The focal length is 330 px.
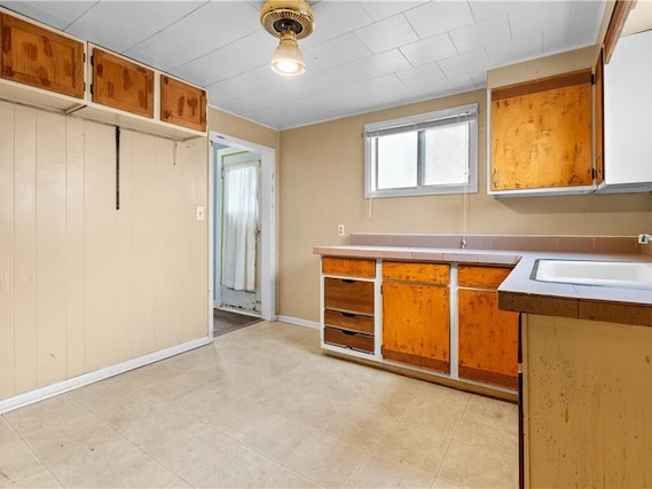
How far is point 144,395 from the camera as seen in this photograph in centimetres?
223

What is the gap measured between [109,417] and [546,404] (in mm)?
2225

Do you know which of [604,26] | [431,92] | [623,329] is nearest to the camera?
[623,329]

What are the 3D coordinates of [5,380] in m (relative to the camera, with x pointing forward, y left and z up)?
(2.06, 1.95, -0.83)

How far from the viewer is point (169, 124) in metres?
2.60

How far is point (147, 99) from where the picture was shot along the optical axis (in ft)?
8.07

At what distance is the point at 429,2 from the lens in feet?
5.77

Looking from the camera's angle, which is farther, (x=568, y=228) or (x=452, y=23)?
(x=568, y=228)

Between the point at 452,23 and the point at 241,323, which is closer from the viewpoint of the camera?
the point at 452,23

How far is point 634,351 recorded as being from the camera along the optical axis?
0.78 metres

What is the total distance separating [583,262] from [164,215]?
2.97 metres

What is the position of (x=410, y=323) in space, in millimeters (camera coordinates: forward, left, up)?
(2443, -628, -583)

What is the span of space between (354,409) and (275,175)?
283 cm

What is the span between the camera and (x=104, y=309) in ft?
8.30

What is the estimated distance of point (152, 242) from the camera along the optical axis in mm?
2833

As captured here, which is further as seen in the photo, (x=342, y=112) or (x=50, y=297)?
(x=342, y=112)

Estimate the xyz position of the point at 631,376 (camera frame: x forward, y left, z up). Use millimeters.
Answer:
(782, -731, -314)

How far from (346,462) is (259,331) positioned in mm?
2221

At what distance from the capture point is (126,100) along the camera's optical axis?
2.34 m

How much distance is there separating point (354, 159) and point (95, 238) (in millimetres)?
2394

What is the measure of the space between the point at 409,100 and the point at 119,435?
3.26 meters

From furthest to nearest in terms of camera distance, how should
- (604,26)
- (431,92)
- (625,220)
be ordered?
(431,92) > (625,220) > (604,26)

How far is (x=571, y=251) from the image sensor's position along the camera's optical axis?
2367 mm
